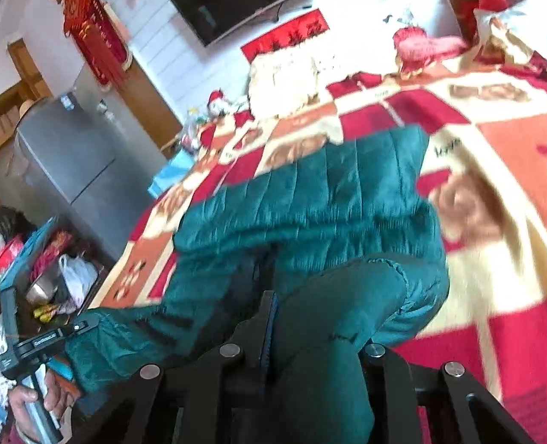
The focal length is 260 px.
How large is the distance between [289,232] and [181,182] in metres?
0.835

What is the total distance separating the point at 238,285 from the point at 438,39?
44.45 inches

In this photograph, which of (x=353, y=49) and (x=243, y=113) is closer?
(x=353, y=49)

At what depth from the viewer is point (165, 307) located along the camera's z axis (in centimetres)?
39.0

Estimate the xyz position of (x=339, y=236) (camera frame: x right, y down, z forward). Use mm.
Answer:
(78, 18, 305)

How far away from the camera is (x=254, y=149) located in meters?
0.851

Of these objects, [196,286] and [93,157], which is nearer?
[196,286]

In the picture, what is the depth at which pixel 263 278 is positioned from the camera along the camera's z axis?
319 millimetres

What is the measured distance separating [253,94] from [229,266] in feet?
3.395

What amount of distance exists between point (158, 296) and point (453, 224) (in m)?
0.527

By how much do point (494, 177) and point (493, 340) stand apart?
21.3 cm

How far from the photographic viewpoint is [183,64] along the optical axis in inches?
53.40

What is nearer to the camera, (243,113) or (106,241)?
(243,113)

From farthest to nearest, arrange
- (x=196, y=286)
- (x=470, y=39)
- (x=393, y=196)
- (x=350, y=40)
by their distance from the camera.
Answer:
1. (x=350, y=40)
2. (x=470, y=39)
3. (x=196, y=286)
4. (x=393, y=196)

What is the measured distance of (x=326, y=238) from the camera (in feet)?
1.027

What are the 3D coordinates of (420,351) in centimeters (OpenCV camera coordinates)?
(12.2, 10.9, 17.7)

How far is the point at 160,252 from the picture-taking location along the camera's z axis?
667 mm

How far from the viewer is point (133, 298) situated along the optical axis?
56.8 centimetres

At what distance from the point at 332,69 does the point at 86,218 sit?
5.404 feet

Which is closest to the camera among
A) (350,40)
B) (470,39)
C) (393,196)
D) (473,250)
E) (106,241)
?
(473,250)

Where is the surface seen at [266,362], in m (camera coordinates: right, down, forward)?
(-0.003, 0.045, 0.077)

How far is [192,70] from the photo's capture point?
4.508ft

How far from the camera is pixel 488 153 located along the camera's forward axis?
282mm
